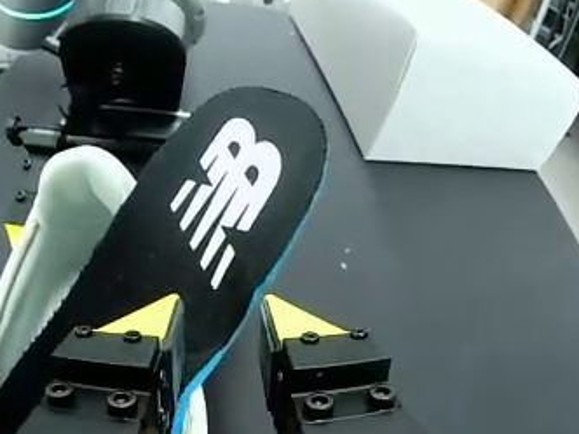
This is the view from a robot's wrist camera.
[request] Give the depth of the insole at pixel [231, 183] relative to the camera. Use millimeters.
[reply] 124 millimeters
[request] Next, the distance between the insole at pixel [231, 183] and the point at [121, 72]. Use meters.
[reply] 0.090 meters
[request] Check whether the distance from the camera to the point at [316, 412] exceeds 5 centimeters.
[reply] yes
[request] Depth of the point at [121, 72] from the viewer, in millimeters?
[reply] 156 millimeters
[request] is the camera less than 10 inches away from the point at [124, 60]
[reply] yes
